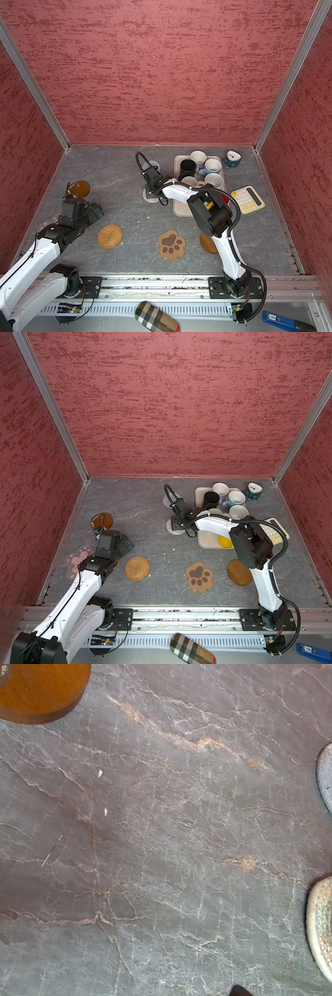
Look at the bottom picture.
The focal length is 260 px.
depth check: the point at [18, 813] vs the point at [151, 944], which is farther point at [151, 944]
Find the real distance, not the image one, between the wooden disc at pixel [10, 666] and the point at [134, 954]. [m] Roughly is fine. 0.21
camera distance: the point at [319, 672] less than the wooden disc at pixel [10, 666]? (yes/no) no
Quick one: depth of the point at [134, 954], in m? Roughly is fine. 0.18
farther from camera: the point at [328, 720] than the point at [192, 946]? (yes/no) yes
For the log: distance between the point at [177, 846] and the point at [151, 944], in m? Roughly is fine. 0.08
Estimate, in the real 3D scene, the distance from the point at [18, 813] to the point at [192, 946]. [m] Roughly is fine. 0.16
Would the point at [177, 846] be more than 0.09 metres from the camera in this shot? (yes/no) yes
